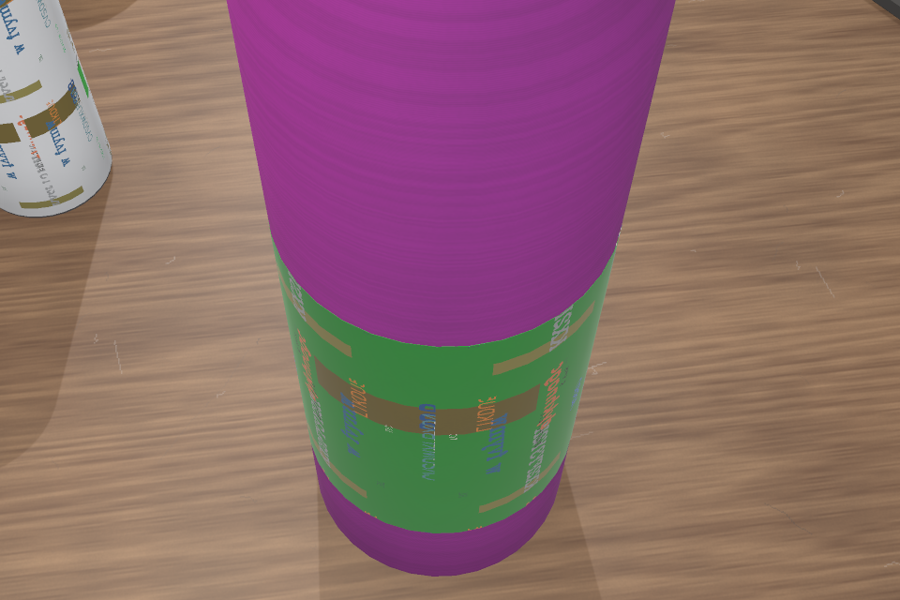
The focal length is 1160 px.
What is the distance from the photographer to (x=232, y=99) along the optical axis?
1.671ft

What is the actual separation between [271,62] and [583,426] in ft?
0.820

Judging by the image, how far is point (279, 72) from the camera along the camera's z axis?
207mm

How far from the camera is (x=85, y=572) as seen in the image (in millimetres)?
394

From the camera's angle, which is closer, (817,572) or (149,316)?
(817,572)

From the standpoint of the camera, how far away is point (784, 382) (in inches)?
17.26

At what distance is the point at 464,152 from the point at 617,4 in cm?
3.7

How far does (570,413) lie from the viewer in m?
0.339

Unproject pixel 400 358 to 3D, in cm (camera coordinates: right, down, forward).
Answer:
(-1.1, 1.4, 27.1)

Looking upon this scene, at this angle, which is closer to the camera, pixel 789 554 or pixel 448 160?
pixel 448 160

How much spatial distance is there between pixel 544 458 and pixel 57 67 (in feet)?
0.742

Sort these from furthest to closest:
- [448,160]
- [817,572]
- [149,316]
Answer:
[149,316] > [817,572] > [448,160]

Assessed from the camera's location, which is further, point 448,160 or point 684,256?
point 684,256

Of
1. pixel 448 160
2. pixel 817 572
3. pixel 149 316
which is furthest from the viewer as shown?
pixel 149 316

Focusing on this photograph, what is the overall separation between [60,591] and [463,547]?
0.450 feet

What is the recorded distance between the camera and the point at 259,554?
0.398 meters

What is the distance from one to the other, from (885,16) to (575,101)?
1.305 ft

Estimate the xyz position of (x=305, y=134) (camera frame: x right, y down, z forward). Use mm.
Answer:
(-27, -31, 217)

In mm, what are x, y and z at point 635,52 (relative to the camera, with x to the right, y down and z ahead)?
(33, -44, 207)

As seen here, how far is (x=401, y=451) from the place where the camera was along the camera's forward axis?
315 mm

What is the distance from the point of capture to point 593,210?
0.242 m

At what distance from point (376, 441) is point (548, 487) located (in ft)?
0.276

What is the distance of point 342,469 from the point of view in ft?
1.142
